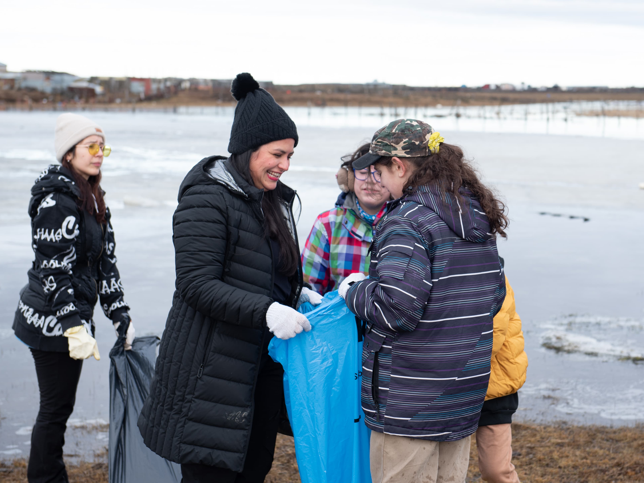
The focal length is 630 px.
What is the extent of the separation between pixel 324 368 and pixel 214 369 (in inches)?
15.0

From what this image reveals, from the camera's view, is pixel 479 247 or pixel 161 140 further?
pixel 161 140

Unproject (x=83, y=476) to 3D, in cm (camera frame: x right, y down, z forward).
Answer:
(-124, 122, 331)

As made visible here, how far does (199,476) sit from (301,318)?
666 mm

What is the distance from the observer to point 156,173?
15661mm

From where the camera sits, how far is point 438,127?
45.6 m

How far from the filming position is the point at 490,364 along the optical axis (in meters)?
2.14

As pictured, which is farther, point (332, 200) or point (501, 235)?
point (332, 200)

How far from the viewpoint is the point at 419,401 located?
1.98m

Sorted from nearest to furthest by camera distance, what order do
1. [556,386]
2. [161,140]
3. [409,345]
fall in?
1. [409,345]
2. [556,386]
3. [161,140]

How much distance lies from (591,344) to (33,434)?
4369 mm

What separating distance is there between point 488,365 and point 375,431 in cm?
43

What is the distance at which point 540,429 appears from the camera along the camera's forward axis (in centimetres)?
392

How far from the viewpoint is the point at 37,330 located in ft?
9.22

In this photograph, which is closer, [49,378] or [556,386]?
[49,378]

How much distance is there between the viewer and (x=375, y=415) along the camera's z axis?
6.76 ft

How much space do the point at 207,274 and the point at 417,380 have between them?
753 millimetres

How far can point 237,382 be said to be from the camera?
217cm

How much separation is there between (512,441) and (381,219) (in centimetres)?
227

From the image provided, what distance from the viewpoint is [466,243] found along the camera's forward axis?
6.49 feet

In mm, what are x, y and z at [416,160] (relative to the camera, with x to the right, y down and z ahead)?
(311, -269, 2099)

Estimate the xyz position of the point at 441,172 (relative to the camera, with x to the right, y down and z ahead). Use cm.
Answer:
(38, -22, 202)

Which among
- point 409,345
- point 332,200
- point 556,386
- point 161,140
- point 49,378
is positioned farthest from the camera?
point 161,140
